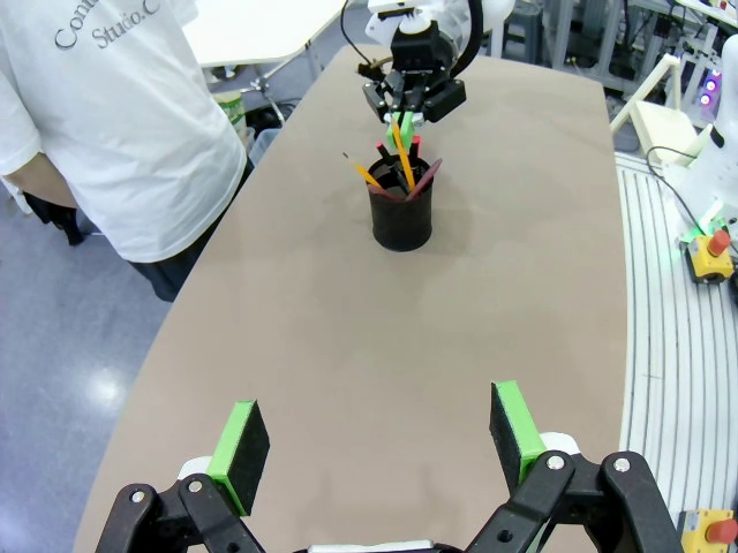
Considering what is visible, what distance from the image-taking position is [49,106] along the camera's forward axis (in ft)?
1.392

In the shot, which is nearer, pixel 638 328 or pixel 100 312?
pixel 638 328

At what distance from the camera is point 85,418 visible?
141.7 centimetres

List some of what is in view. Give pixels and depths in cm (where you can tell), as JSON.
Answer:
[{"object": "reddish-brown pen", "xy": [426, 175], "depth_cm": 47.8}, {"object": "yellow-orange pencil", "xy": [401, 150], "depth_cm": 45.2}, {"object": "black mesh pen holder", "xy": [403, 218]}]

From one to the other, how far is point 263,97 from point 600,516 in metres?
2.672

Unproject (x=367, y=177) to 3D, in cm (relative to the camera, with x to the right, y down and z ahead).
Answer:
(-0.5, -12.7, 49.1)

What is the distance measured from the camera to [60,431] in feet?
4.558

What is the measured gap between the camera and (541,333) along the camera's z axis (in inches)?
18.97

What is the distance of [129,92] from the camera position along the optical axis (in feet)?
1.648

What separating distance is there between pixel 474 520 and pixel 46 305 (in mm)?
2283

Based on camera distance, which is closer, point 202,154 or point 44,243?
point 202,154

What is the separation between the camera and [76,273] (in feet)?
6.011

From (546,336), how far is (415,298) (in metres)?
0.170

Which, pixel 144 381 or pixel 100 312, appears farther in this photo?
pixel 100 312

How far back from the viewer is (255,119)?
221.6cm

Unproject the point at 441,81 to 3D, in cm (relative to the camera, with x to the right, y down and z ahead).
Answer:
(8.7, -25.3, 47.5)

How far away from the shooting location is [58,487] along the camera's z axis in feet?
4.114

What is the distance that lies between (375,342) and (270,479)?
7.96 inches
